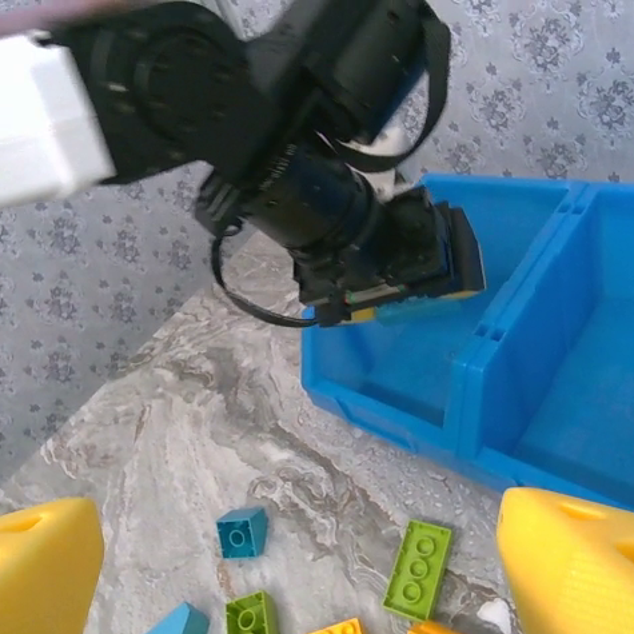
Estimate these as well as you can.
Input: In an unaltered print of this photo, which half, left or right, should you tell a friend to check for the small green brick at <419, 563>?
(A) right (B) left
Output: (A) right
Input: Suppose the picture is mirrored top-to-bottom. Is the small green brick at <419, 563> then to the left or right of the blue brick at <242, 530>?
(A) left (B) right
Output: (B) right
Input: If the gripper's shell got scuffed by the blue brick at <242, 530>, which side, right or left in the camera's view, would the scuff most likely be on?
(A) left (B) right
Output: (A) left
